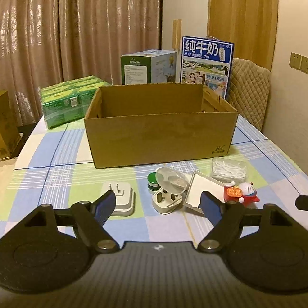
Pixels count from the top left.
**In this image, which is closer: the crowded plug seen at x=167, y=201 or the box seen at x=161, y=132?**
The crowded plug is in front.

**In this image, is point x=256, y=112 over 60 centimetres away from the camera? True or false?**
True.

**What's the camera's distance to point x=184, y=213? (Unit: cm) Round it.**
The depth is 31 centimetres.

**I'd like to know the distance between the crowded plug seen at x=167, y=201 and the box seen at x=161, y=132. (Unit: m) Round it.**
I get 0.14 metres.

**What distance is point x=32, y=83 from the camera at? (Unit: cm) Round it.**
Close to 128 centimetres.

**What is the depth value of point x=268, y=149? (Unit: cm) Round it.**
The depth is 47 centimetres.

